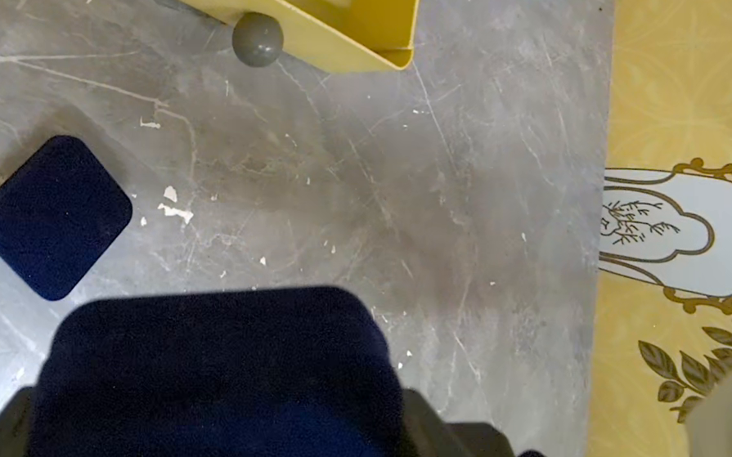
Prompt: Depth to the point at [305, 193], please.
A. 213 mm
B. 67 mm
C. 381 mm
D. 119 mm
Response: C

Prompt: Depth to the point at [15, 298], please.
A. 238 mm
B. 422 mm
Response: A

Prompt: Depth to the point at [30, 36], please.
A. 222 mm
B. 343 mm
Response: A

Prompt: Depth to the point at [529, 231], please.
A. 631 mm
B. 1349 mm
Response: A

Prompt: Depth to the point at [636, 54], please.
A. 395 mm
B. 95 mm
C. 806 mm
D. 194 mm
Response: C

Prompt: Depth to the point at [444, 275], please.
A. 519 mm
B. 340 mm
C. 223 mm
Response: A

